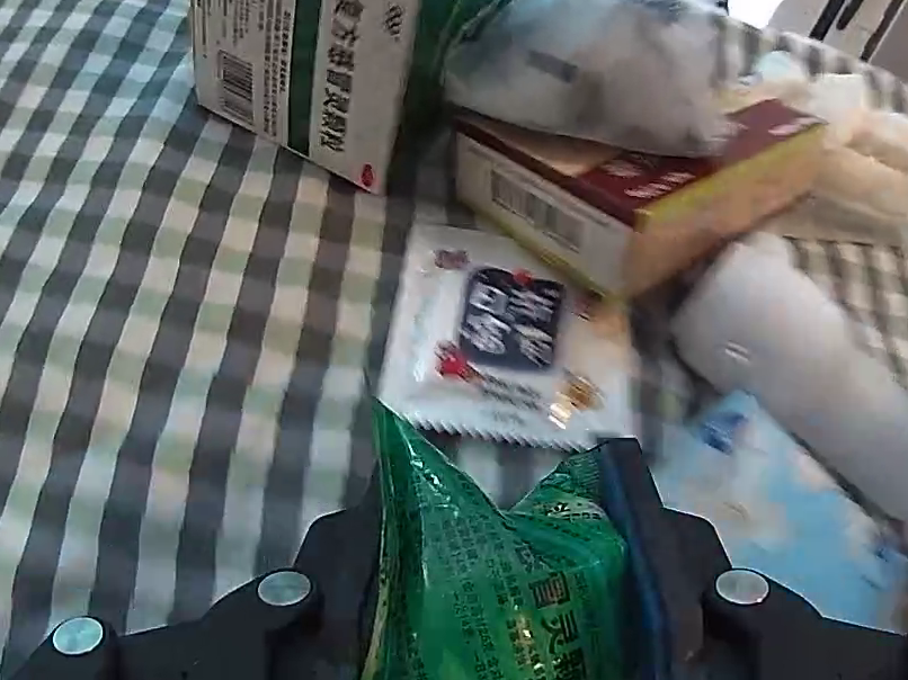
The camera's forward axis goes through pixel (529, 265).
> x, y, z in millimetres of the small packet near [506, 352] relative to the camera (x forward, y left, z up)?
(190, 1, -20)
